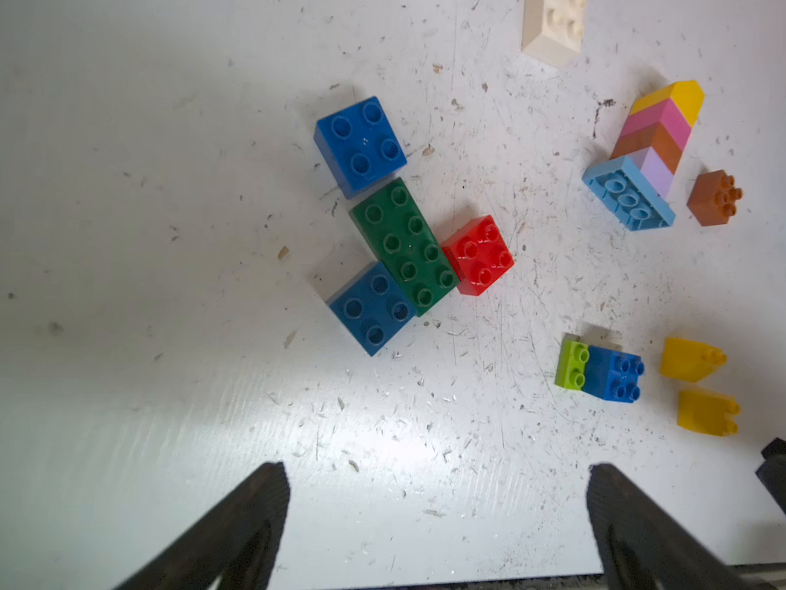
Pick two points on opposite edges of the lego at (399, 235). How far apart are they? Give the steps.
True span ≈ 6.2 cm
Opposite edges: (373, 193), (439, 299)
Span in the image = sqrt((439 - 373)^2 + (299 - 193)^2) = 125 px
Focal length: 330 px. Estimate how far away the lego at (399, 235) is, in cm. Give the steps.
Depth = focal length * true span / span in the image = 330 * 6.2 / 125 = 16.4 cm
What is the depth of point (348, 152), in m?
0.150
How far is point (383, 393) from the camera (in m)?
0.182
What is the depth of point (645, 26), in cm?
25.4
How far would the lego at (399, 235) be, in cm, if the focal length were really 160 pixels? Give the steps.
Depth = focal length * true span / span in the image = 160 * 6.2 / 125 = 7.9 cm
